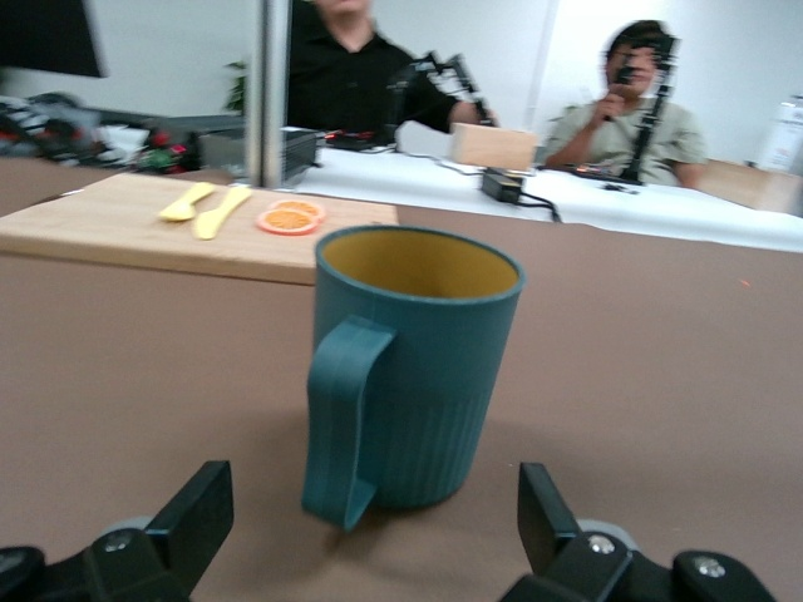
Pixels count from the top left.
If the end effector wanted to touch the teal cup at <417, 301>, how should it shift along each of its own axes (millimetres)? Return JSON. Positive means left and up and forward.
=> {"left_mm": -14, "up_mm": 64, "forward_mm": -5}
